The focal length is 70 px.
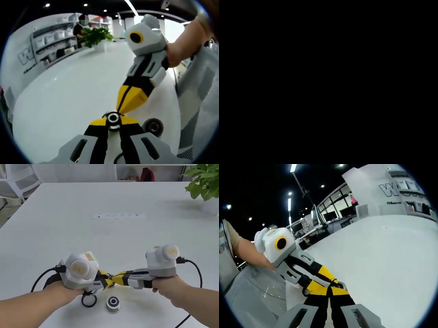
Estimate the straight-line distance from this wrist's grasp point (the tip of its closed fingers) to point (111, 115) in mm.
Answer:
13

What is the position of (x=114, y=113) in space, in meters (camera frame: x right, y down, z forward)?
(0.005, 0.056, 0.130)

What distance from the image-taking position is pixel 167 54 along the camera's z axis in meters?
0.11

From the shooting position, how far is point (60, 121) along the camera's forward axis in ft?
0.45

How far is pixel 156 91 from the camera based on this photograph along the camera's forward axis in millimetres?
184

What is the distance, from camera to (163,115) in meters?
0.12

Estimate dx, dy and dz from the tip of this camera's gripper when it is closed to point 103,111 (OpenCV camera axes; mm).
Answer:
(-24, 4, 43)

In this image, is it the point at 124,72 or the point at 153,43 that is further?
the point at 124,72

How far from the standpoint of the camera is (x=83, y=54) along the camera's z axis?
78.3cm

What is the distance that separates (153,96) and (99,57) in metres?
0.47

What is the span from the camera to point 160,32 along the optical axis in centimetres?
8.9

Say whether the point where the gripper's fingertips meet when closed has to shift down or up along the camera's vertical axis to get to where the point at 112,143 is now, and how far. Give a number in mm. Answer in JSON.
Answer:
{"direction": "down", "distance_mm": 48}

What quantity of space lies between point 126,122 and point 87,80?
233 mm

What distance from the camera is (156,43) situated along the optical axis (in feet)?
0.31

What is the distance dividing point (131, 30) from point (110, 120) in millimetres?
171

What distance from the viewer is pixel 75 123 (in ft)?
0.44

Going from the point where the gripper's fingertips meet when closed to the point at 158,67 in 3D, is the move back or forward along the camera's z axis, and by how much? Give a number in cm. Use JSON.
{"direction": "back", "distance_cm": 2.4}

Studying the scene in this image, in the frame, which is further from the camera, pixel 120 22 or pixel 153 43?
pixel 120 22

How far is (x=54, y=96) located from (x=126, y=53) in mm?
546

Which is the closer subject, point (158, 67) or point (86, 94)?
point (158, 67)

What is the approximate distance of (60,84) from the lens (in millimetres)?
291

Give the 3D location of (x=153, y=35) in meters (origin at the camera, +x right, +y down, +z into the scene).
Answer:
(0.071, -0.083, 0.089)

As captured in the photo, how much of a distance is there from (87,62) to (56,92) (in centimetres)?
29.5

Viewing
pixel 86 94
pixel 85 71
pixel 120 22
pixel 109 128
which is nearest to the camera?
pixel 109 128

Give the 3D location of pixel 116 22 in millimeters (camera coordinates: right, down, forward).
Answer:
(317, -4210, 3595)

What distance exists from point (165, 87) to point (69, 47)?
116.01 inches

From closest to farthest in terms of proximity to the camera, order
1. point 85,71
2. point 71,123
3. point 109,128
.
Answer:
1. point 109,128
2. point 71,123
3. point 85,71
